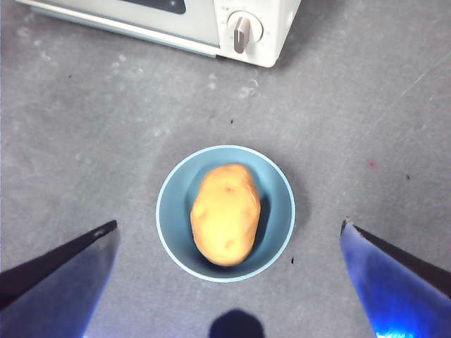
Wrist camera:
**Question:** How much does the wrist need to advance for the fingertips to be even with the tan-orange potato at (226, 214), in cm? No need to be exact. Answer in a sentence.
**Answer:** Moving straight along its axis, the tool tip reaches the level of the tan-orange potato at (226, 214) after 12 cm.

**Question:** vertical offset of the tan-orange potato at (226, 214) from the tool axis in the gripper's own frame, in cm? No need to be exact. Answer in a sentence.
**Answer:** The TCP, moving up or down in the tool frame to center on the tan-orange potato at (226, 214), needs to go 6 cm down.

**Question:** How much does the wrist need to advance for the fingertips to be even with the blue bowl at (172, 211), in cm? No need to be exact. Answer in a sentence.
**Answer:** Moving straight along its axis, the tool tip reaches the level of the blue bowl at (172, 211) after 13 cm.

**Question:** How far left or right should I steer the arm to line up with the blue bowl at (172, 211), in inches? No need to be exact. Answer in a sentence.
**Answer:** The left/right displacement of the blue bowl at (172, 211) relative to the tool tip is 2 in to the left.

